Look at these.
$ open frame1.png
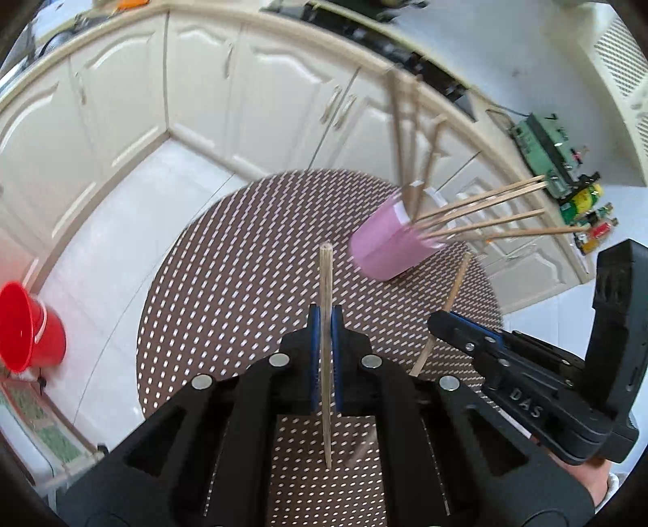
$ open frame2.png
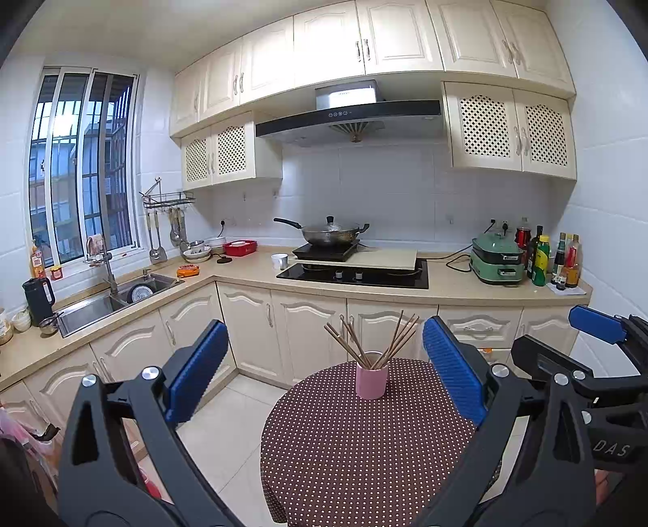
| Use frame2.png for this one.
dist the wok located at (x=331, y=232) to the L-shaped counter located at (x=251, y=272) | 51cm |
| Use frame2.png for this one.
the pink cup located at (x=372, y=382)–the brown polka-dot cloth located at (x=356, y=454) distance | 19cm |
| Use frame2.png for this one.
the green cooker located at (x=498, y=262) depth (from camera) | 89cm |
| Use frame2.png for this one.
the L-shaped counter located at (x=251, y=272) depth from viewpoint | 136cm |
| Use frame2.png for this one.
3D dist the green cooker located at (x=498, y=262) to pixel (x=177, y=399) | 115cm |
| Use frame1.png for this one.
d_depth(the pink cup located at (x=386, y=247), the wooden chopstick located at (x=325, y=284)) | 14cm |
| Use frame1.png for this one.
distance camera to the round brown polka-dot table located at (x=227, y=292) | 24cm |
